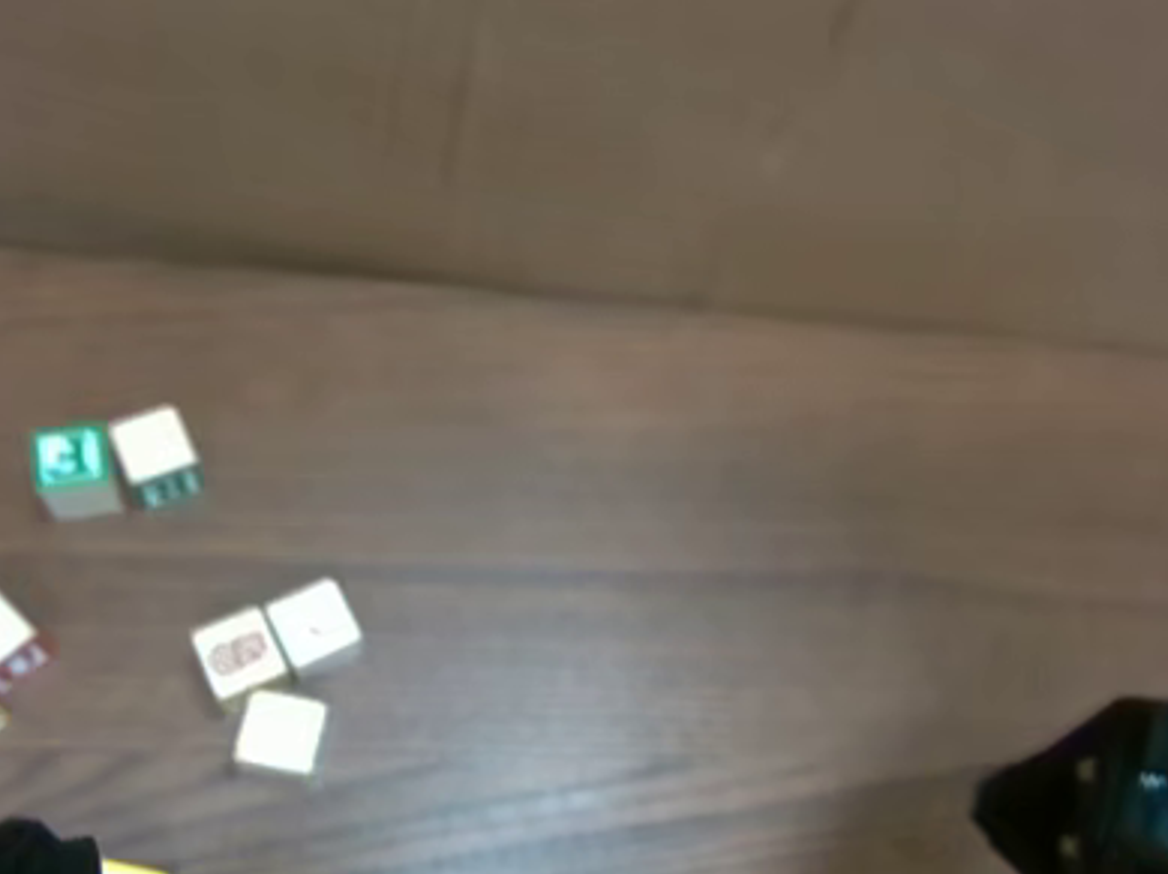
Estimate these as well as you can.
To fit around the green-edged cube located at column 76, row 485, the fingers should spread 0.033 m.
